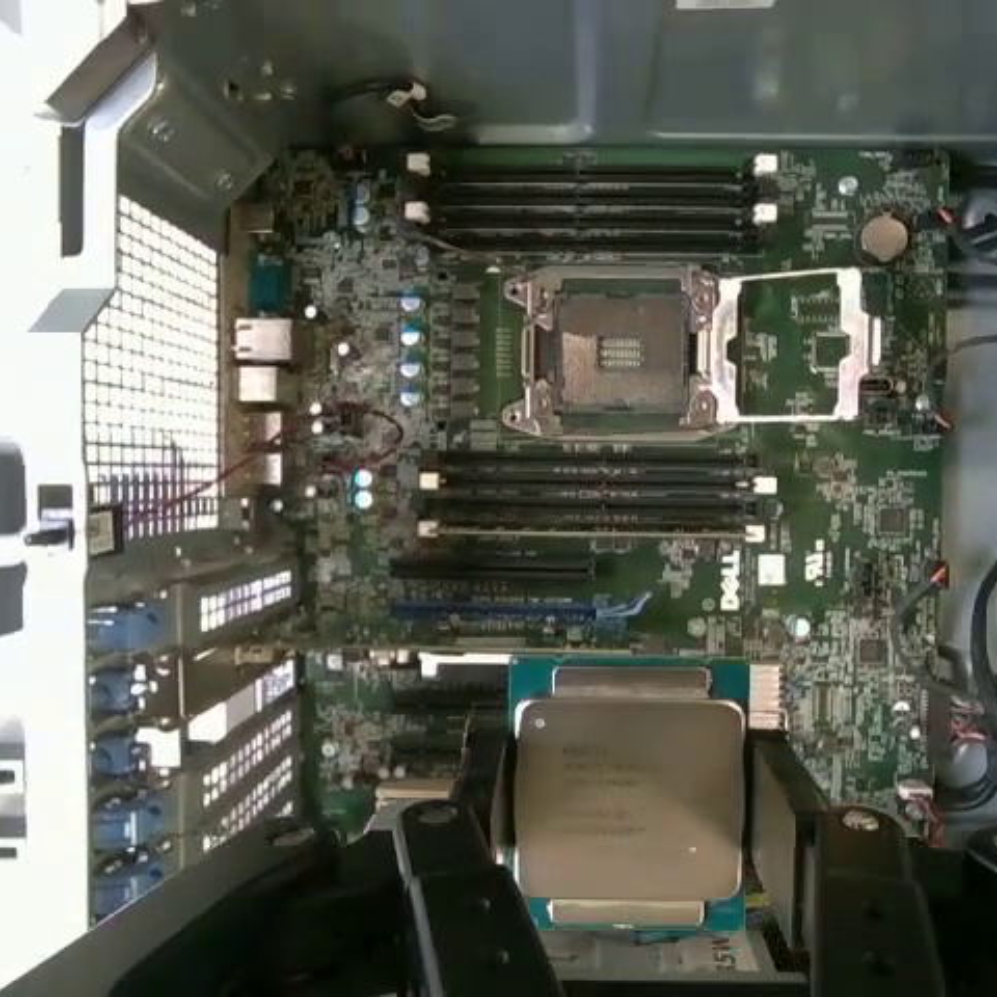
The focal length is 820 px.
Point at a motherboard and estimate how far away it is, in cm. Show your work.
Pixel: (615, 414)
Edges: (285, 487), (939, 487)
Apparent span = 939 - 285 = 654 px
True span ~ 29.1 cm
Depth = focal length * true span / apparent span = 820 * 29.1 / 654 = 36.5 cm
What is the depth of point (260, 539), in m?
0.353
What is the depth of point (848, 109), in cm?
32.7
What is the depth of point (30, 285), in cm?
23.1
